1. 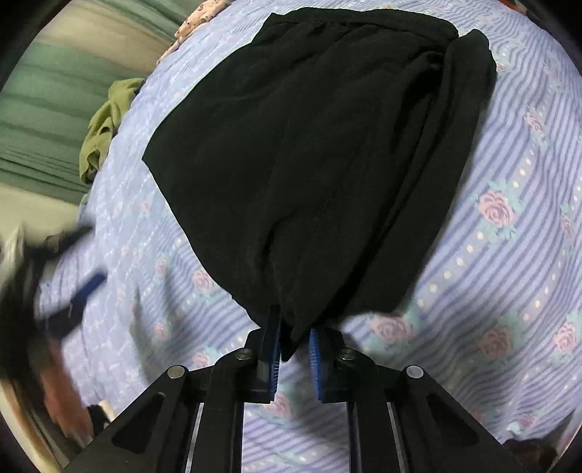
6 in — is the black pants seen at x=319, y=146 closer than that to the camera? yes
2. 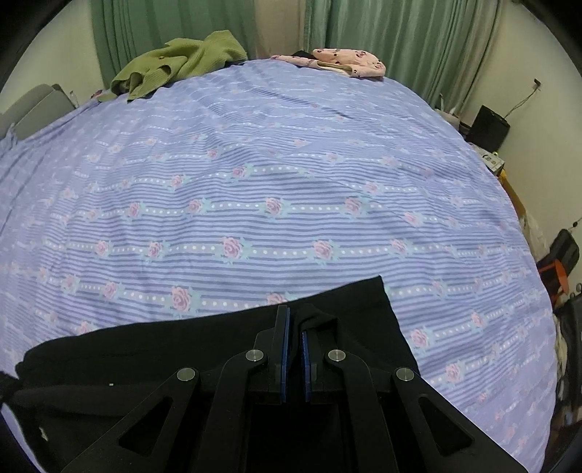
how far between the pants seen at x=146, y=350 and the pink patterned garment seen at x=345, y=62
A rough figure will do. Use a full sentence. The direct distance between the pants seen at x=146, y=350 and the pink patterned garment seen at x=345, y=62 works out to 40 in.
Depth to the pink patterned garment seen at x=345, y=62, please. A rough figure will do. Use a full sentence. The estimated depth of the pink patterned garment seen at x=345, y=62 from the camera is 25 in.
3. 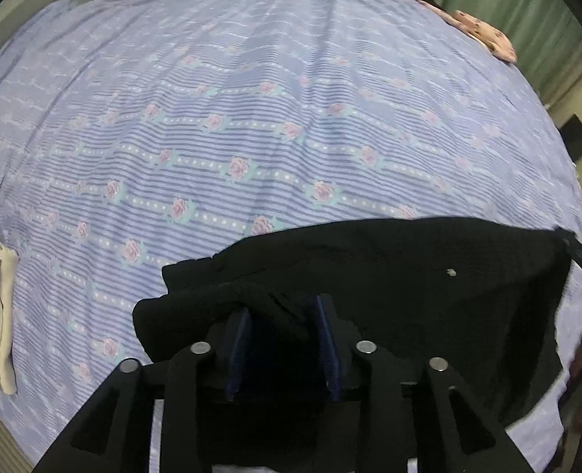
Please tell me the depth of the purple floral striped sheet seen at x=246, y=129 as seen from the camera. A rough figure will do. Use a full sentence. From where the picture was taken, the purple floral striped sheet seen at x=246, y=129 is about 9 in away.
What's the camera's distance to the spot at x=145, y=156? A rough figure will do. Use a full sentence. From where the picture was taken, the spot at x=145, y=156 is about 9 in away.
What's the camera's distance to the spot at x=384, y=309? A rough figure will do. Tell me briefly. The depth of the spot at x=384, y=309 is 7 in.
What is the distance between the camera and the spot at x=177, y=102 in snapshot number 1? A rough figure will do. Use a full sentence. The z-distance from the camera to the spot at x=177, y=102 in snapshot number 1 is 10 in.
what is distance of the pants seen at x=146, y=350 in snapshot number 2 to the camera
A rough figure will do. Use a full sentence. In camera coordinates, the pants seen at x=146, y=350 in snapshot number 2 has a depth of 6 in.
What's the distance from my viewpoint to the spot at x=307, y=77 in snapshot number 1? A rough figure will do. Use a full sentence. The estimated depth of the spot at x=307, y=77 in snapshot number 1 from the camera is 5 in.
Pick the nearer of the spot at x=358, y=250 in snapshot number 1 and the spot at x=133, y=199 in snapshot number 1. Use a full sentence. Out of the spot at x=358, y=250 in snapshot number 1 and the spot at x=133, y=199 in snapshot number 1, closest to the camera is the spot at x=358, y=250 in snapshot number 1.
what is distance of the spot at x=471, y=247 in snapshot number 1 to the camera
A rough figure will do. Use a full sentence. In camera coordinates, the spot at x=471, y=247 in snapshot number 1 has a depth of 3 in.
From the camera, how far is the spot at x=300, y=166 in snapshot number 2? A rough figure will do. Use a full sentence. From where the picture was taken, the spot at x=300, y=166 in snapshot number 2 is about 11 in away.
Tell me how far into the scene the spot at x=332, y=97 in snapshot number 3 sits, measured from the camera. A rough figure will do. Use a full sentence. Along the camera's viewing axis, the spot at x=332, y=97 in snapshot number 3 is 10 in out.
